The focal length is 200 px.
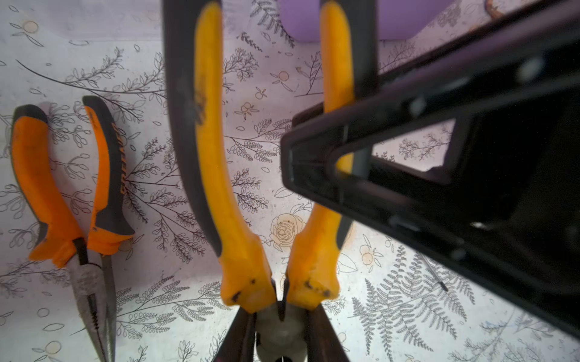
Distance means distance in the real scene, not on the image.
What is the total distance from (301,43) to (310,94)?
0.140 feet

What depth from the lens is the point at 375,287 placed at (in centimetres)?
18.4

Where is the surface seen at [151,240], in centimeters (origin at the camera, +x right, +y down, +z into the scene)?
(-9.6, 3.5, 14.9)

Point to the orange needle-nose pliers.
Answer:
(41, 175)

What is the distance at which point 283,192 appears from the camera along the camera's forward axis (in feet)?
0.557

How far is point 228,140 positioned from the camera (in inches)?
6.41

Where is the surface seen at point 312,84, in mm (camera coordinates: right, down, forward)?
(27, -87, 179)

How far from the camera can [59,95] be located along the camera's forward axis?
5.55 inches

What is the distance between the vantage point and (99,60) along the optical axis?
0.481ft

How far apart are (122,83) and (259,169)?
0.116 m

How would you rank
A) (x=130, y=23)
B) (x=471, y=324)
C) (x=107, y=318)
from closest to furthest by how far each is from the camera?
1. (x=107, y=318)
2. (x=130, y=23)
3. (x=471, y=324)

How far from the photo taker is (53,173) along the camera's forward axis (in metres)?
0.139

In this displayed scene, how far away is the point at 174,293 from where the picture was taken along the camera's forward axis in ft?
0.495

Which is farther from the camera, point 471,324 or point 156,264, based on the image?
point 471,324

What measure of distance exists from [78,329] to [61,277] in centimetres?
3.5

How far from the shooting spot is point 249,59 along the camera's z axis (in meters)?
0.168

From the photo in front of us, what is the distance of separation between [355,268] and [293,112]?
0.458ft
